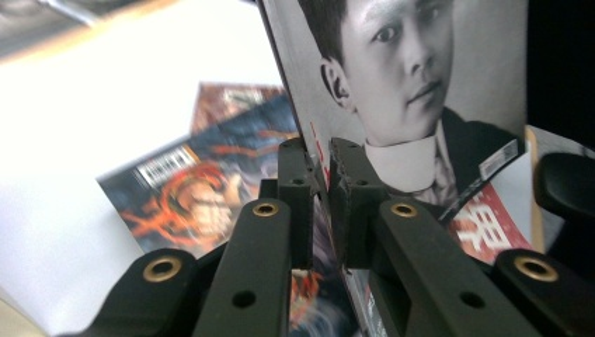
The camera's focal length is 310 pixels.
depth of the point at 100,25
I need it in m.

0.406m

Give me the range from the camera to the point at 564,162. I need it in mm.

331mm

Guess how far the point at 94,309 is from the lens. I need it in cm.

18.6cm

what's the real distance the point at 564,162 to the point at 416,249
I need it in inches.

15.1in

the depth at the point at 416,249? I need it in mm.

61mm

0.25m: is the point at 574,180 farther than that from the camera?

Yes

